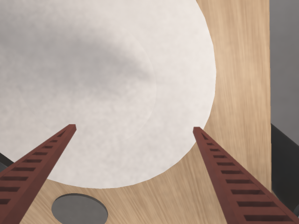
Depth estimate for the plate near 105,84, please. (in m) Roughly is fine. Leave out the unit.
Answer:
0.19
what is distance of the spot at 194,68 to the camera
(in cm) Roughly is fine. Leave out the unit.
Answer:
16
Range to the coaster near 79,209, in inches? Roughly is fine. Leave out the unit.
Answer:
11
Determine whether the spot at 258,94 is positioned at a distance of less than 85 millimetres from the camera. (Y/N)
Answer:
N
